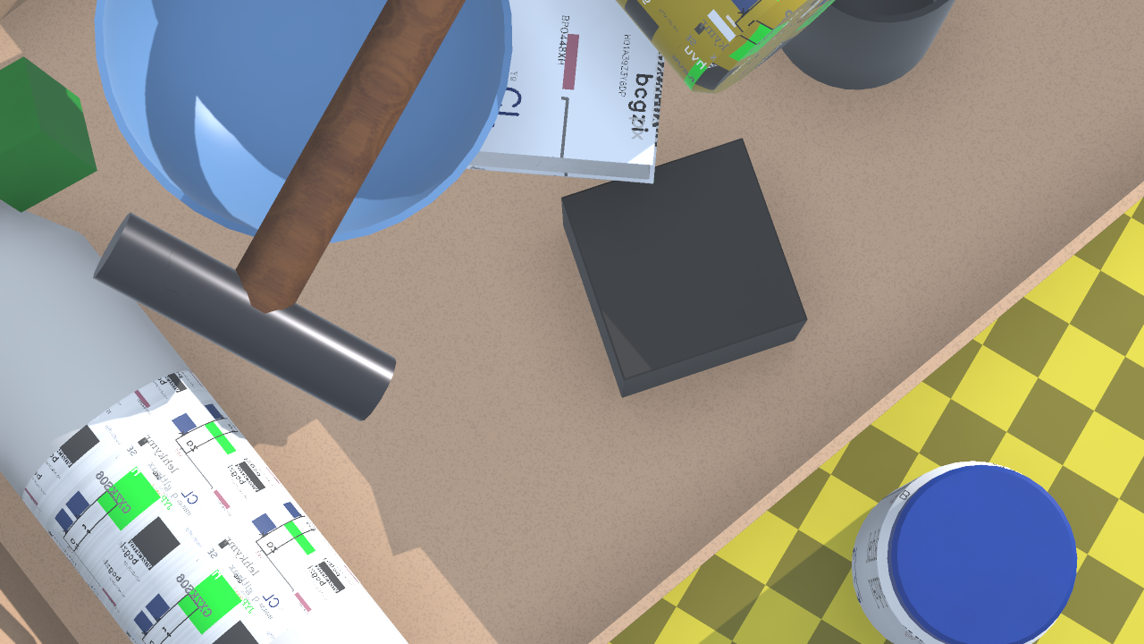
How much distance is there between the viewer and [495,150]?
2.742 ft

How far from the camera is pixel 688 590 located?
0.898m

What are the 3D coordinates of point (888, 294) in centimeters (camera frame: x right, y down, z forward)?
(14.2, -1.2, 91.5)

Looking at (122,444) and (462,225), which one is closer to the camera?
(122,444)

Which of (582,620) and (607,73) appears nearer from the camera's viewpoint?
(607,73)

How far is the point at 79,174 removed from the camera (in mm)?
857

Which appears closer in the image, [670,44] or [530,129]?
[670,44]

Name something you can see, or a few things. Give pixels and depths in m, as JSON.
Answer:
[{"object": "box", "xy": [683, 268], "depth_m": 0.858}, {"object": "cube", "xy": [39, 136], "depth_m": 0.827}]

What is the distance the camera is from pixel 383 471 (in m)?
0.905

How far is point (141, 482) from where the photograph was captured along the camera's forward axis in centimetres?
81.7

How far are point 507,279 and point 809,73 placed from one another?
16.7cm

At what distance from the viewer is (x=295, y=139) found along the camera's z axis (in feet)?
2.732

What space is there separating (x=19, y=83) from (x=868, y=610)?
41.9cm

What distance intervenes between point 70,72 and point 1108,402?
494 mm

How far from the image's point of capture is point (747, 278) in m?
0.857

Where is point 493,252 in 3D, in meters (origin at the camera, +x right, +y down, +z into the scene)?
(-0.035, -0.031, 0.920)

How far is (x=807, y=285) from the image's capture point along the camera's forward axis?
3.006 feet

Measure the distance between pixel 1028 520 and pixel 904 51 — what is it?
215mm
